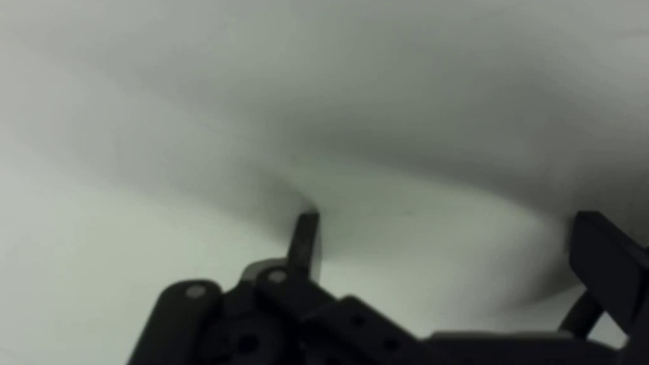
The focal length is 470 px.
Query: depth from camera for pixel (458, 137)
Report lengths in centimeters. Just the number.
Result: 15
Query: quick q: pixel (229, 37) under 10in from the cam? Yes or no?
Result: Yes
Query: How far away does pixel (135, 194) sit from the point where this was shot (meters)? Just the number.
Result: 0.16
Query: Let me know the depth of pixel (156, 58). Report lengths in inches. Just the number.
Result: 6
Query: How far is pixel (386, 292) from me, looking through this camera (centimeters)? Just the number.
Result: 17
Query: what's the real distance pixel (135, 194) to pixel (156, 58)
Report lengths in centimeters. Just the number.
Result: 5
